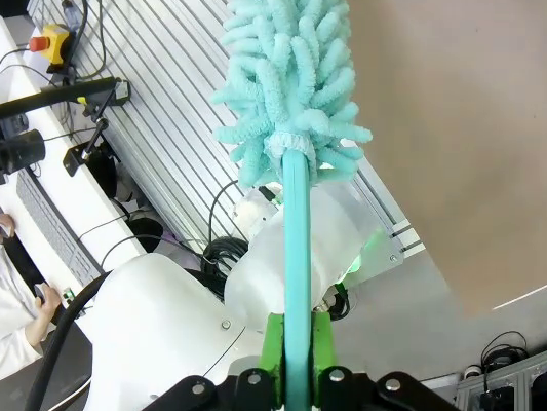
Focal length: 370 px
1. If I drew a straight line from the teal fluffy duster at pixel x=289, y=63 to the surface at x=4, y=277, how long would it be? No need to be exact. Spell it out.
one hundred fifty-three centimetres
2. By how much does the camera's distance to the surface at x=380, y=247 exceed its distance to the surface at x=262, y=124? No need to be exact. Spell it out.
forty-three centimetres
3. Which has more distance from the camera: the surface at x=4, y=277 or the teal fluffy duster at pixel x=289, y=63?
the surface at x=4, y=277
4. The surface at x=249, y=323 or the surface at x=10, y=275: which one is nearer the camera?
the surface at x=249, y=323
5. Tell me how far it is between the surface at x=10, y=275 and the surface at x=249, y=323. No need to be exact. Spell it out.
one hundred thirty centimetres
